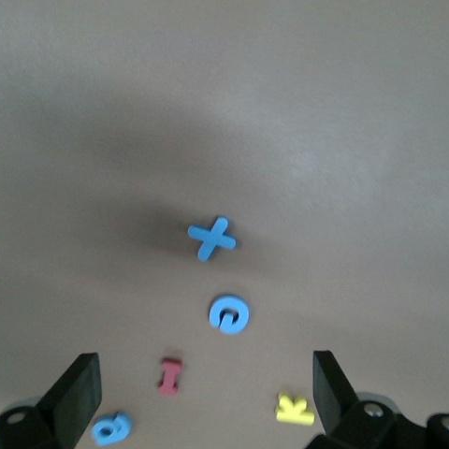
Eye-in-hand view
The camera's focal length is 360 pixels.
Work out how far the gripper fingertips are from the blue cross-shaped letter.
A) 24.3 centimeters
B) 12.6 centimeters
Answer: B) 12.6 centimeters
